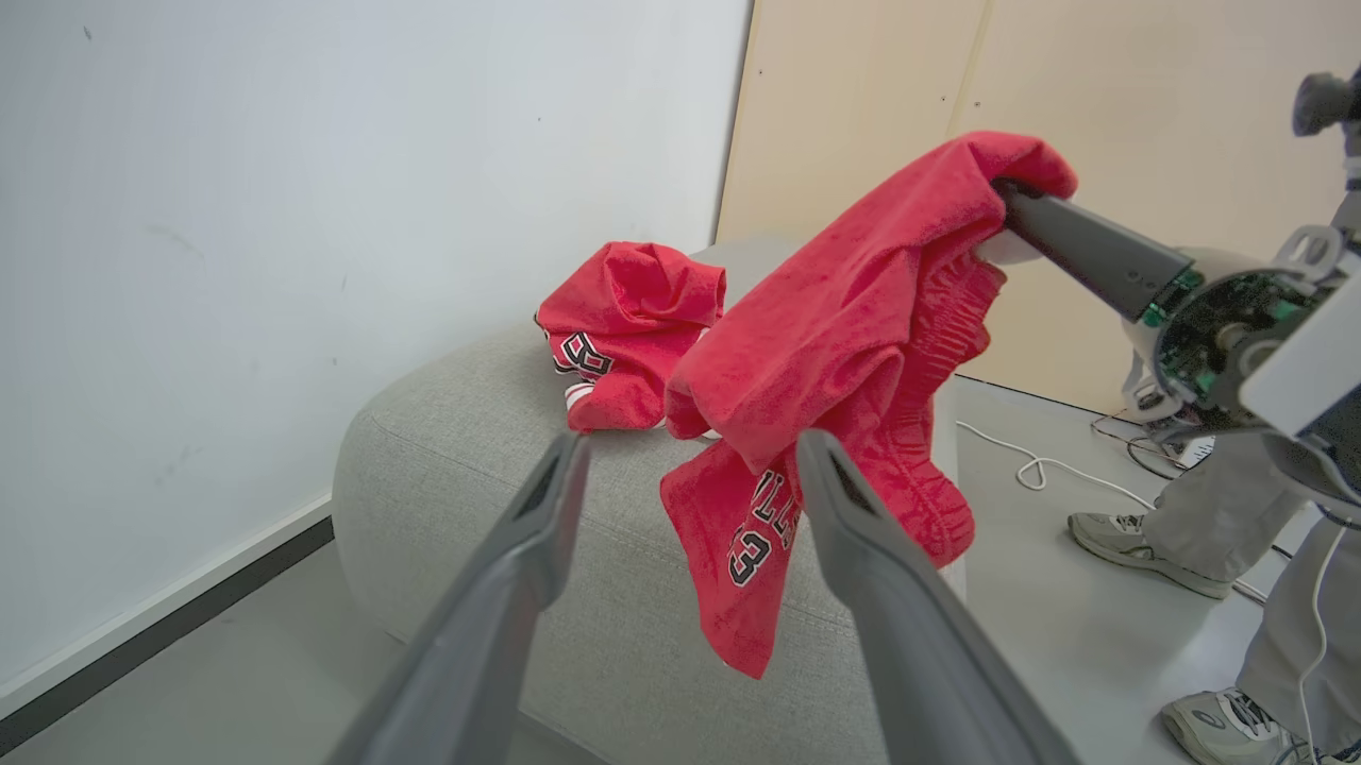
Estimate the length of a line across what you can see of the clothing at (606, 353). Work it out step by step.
Actual size ≈ 15.9 cm
Opposite edges: (568, 421), (666, 247)
Size in pixels = sqrt((666 - 568)^2 + (421 - 247)^2) = 200 px
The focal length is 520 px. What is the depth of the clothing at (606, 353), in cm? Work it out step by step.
Depth = focal length * actual size / size in pixels = 520 * 15.9 / 200 = 41.3 cm
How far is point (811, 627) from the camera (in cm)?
33.8
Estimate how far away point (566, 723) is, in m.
0.438
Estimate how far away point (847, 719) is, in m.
0.331
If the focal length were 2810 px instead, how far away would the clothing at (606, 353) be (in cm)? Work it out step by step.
Depth = focal length * actual size / size in pixels = 2810 * 15.9 / 200 = 223.4 cm
